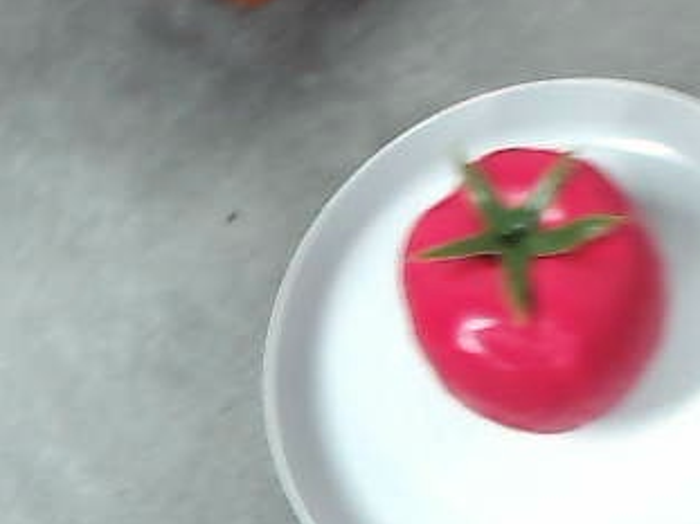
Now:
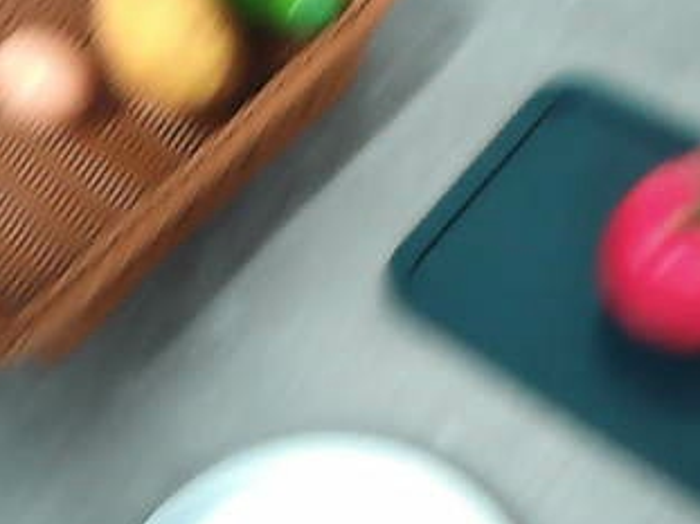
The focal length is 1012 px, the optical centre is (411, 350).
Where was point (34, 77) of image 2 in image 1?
out of view
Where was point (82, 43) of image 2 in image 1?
out of view
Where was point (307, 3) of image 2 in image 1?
out of view
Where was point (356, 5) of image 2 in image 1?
out of view
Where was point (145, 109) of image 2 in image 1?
out of view
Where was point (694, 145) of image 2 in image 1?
out of view
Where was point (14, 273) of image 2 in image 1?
out of view
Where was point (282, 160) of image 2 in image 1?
out of view
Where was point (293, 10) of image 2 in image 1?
out of view
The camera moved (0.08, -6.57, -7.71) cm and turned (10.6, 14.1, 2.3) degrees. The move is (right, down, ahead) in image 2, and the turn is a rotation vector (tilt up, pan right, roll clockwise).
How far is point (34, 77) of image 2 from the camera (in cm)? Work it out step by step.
In image 1: out of view, so can't triangulate
Estimated depth ≈ 50.7 cm
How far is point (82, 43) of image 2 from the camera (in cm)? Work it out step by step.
In image 1: out of view, so can't triangulate
Estimated depth ≈ 55.9 cm
